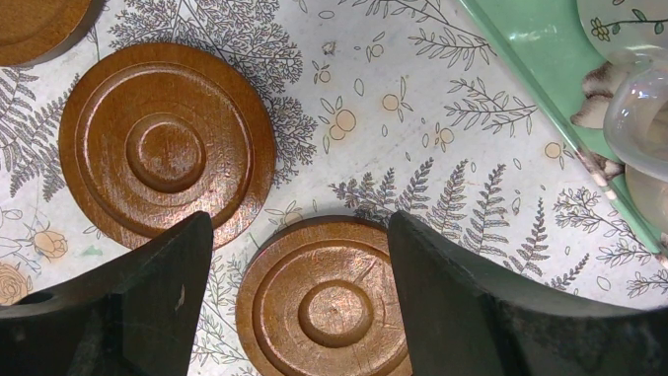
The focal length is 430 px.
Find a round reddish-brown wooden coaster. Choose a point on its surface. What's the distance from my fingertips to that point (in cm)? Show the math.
Where the fingertips would meet: pixel (299, 219), depth ≈ 14.9 cm
Round reddish-brown wooden coaster: pixel (168, 137), depth ≈ 21.6 cm
Ahead = object depth - fingertip depth = 21.6 - 14.9 = 6.7 cm
Right of the fingertips ≈ -6.7 cm
Down from the fingertips ≈ -3.3 cm
Total distance = √(ahead² + right² + down²) = √(6.7² + (-6.7)² + (-3.3)²) = 10.0 cm
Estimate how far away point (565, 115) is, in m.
0.211
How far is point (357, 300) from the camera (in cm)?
23.3
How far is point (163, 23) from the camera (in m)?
0.210
